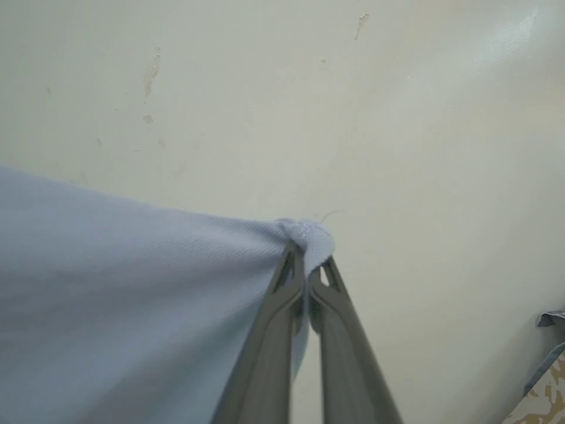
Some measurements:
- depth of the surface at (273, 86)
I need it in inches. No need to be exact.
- 24 in
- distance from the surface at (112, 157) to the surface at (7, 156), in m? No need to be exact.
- 0.18 m
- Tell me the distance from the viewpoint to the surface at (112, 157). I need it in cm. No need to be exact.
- 56 cm
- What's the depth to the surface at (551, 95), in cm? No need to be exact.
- 57 cm
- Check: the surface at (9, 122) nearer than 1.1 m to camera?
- yes
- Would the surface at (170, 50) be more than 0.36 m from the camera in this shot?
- yes
